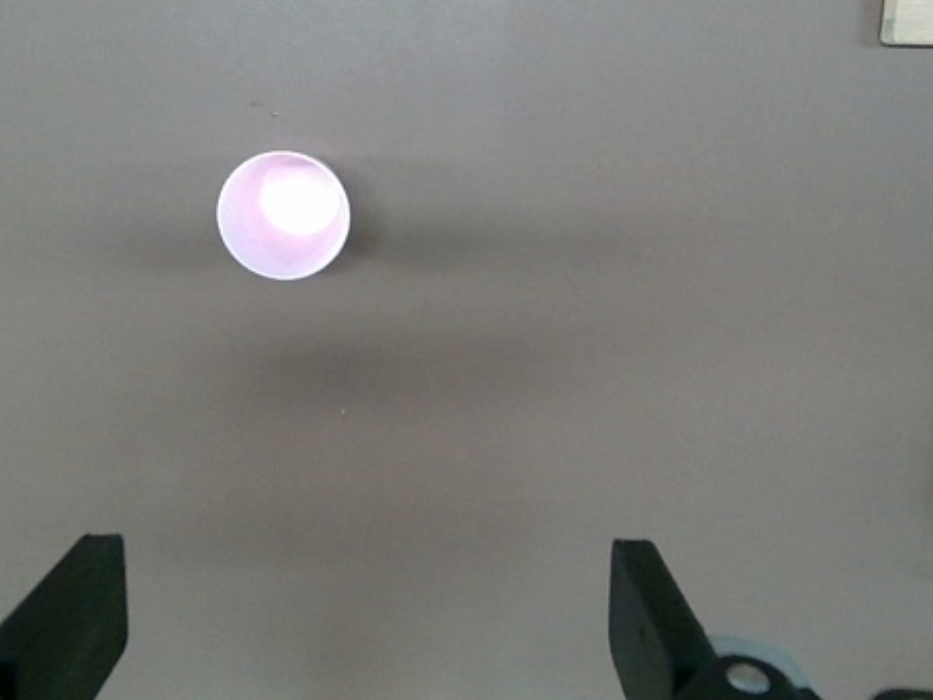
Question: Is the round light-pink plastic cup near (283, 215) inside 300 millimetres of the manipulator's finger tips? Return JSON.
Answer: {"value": false}

